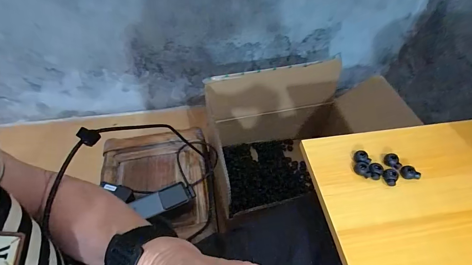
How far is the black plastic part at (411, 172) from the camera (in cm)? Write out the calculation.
Opposite edges: (399, 173), (420, 173)
Actual size ≈ 2.7 cm
Size in pixels = 420 - 399 = 21 px
Focal length ≈ 270 px
Distance from the camera = focal length · actual size / size in pixels = 270 · 2.7 / 21 = 34.7 cm
